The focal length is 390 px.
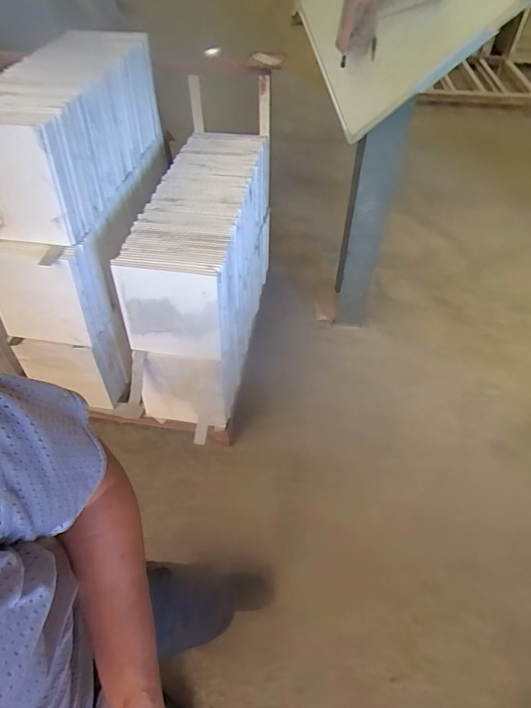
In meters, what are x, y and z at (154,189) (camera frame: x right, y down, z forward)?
(-0.401, -0.597, 1.421)

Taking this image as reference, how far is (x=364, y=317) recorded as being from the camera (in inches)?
77.75

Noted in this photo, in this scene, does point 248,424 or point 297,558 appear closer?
point 297,558

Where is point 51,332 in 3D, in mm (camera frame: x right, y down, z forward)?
(-746, -76, 1366)

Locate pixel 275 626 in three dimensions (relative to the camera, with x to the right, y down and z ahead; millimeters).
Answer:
(31, 871, 1255)

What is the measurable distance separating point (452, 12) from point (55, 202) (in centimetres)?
110.8

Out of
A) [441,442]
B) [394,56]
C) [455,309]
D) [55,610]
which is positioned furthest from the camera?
[455,309]

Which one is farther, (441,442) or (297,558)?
(441,442)

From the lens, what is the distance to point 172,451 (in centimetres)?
165.4

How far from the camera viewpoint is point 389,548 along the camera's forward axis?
1318mm

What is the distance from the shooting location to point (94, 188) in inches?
49.50

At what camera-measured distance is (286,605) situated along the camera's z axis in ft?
4.188

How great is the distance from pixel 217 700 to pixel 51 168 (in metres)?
1.627

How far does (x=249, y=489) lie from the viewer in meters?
1.503

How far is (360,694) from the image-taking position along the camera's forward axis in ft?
3.770

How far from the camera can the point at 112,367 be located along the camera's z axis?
1.504m

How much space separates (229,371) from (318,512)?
0.594m

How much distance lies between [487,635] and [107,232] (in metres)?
1.758

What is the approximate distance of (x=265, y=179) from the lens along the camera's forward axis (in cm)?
161.2

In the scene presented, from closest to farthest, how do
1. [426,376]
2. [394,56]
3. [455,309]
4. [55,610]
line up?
1. [55,610]
2. [394,56]
3. [426,376]
4. [455,309]

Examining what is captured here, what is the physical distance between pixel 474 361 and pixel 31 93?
1989mm

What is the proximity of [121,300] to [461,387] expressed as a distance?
148.7cm

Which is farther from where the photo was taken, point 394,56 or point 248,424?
point 248,424
